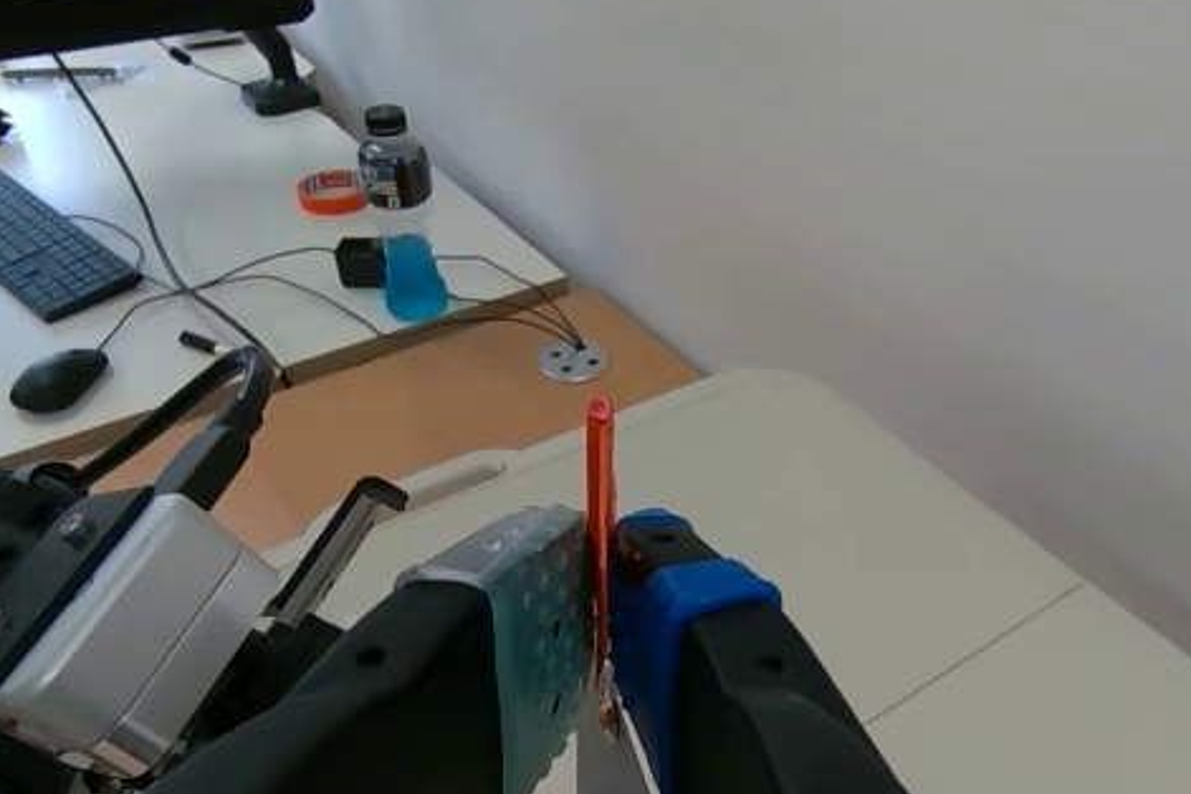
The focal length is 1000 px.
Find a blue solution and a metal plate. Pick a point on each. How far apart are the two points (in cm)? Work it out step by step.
Blue solution: pixel (418, 297), depth: about 109.6 cm
Metal plate: pixel (565, 365), depth: about 105.8 cm
Gap in the image plane: about 18.7 cm
Depth gap = 109.6 - 105.8 = 3.8 cm
Straight-line distance = sqrt(gap in the image plane^2 + depth gap^2) = sqrt(18.7^2 + 3.8^2) = 19.1 cm
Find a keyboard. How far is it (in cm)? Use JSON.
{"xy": [54, 266], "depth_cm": 111.9}
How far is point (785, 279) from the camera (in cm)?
88.9
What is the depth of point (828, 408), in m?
0.660
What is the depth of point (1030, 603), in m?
0.543
